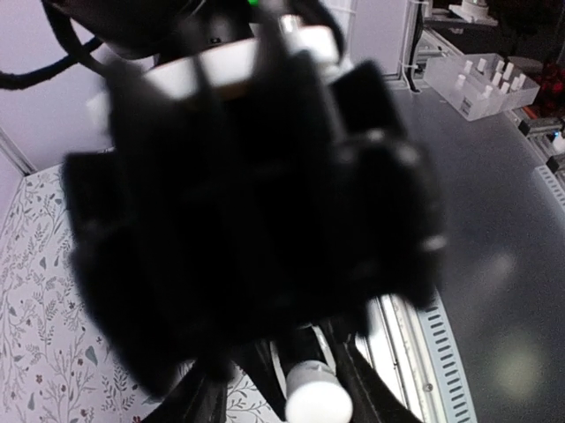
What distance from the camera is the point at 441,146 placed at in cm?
49.8

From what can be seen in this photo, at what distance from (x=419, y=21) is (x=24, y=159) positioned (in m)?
1.031

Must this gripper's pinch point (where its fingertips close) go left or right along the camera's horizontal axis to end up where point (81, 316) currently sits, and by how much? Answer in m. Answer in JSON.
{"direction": "left", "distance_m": 0.308}

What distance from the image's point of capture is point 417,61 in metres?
0.640

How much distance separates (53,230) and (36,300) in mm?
147

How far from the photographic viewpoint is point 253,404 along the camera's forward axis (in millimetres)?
301

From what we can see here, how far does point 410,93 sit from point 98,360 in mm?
769

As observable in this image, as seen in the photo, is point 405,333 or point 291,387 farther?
point 405,333

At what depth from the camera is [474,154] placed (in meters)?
0.480

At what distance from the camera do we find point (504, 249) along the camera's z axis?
36.9cm

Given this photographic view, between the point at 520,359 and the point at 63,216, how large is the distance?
2.654 ft

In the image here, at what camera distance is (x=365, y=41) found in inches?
21.93

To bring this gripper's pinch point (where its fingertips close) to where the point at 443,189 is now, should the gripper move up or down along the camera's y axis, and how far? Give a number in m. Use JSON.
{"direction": "up", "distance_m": 0.082}

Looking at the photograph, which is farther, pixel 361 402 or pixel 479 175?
pixel 479 175

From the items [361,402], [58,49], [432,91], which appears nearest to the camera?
[361,402]

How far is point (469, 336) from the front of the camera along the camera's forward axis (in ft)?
1.020

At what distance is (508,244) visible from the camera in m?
0.373

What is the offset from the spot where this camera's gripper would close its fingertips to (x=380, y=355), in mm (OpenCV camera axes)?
(121, 126, 224)

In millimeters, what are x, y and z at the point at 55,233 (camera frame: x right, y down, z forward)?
(-440, 52, 476)

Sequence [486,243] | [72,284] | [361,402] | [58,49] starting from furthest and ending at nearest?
[58,49] > [72,284] > [486,243] > [361,402]

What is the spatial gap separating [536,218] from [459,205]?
16.0cm

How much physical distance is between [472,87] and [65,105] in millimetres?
886

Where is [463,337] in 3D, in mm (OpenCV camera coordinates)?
(236, 166, 312)

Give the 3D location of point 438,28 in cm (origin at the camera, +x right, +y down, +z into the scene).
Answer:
(57.5, -65.0, 85.6)

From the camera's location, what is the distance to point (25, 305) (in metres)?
0.390

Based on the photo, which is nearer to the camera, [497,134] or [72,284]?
[72,284]

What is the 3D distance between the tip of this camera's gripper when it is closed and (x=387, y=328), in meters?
0.293
